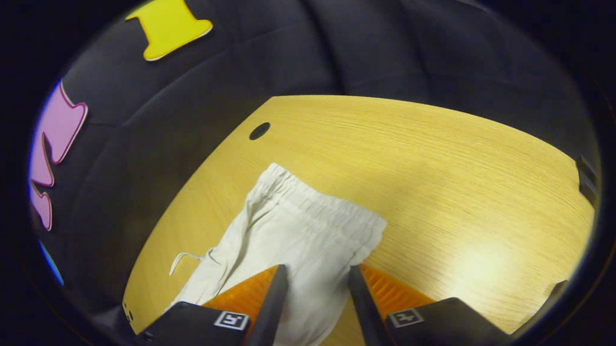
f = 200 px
Pick the nearer of the point at (x=327, y=42) and the elastic waist at (x=324, y=201).
1. the point at (x=327, y=42) 2. the elastic waist at (x=324, y=201)
-> 2. the elastic waist at (x=324, y=201)
Is the point at (x=178, y=163) set back farther from the camera than the point at (x=332, y=215)?
1. Yes 2. No
-> 1. Yes
How much further away from here is the point at (x=162, y=219) than the point at (x=372, y=216)?
1. 230 mm 2. 1013 mm 3. 483 mm 4. 110 mm
-> 1. 230 mm
How far does the point at (x=327, y=42) sit from the elastic waist at (x=324, y=201)?
1. 128 mm 2. 257 mm 3. 518 mm
-> 3. 518 mm
From where the camera sits, does the point at (x=227, y=273) lie nearer than the point at (x=307, y=133)?
1. Yes 2. No
-> 1. Yes
Find the distance between the point at (x=332, y=215) and the point at (x=227, y=273).
1. 77 mm 2. 133 mm
-> 2. 133 mm
Could you work out the distance between the point at (x=178, y=163) and the point at (x=372, y=216)?
1. 454 mm 2. 863 mm
-> 1. 454 mm
